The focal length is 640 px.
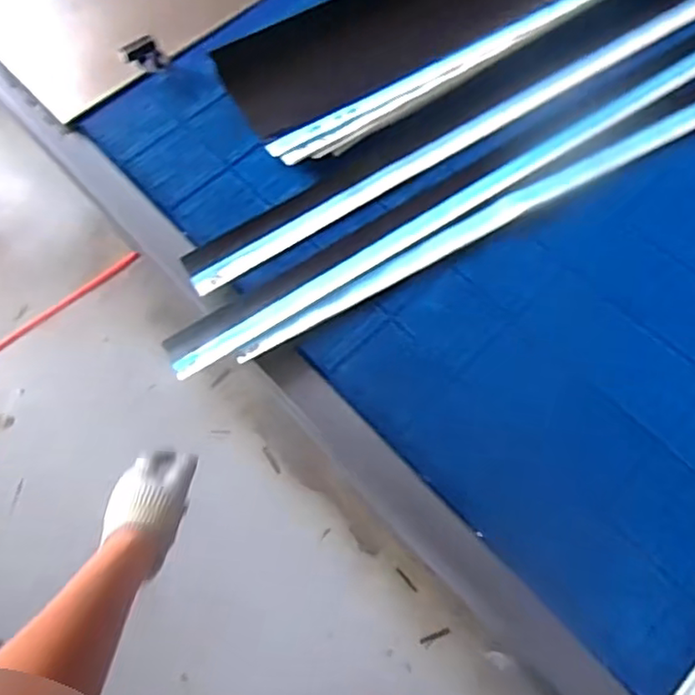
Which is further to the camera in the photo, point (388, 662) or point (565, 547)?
point (388, 662)

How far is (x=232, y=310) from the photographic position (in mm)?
741

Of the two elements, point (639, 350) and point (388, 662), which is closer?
point (639, 350)

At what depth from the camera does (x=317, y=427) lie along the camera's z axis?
0.713m

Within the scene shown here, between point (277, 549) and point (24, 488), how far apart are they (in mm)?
525

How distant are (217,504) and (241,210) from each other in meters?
0.758

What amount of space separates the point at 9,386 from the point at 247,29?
0.903 m

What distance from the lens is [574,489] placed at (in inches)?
26.07

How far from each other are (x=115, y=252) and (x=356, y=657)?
1.055 m

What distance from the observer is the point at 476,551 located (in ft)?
2.163

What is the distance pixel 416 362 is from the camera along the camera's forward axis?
70.5 cm

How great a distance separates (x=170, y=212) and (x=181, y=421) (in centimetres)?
70.3

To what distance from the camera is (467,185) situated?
78.3 cm

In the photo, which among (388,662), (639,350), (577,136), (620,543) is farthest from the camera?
(388,662)

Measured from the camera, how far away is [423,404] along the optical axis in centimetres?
68.9

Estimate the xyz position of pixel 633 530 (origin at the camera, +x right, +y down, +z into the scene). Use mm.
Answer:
(289, 183, 646)

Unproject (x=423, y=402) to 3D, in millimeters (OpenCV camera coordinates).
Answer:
(83, 58, 689)

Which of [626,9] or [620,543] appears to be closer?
[620,543]

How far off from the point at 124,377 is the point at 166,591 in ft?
1.461

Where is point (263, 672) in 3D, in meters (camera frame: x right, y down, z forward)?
(-0.155, 0.602, 1.229)

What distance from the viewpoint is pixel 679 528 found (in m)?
0.648

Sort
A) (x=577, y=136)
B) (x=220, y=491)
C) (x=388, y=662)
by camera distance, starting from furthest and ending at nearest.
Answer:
(x=220, y=491) > (x=388, y=662) > (x=577, y=136)

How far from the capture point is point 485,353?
712mm
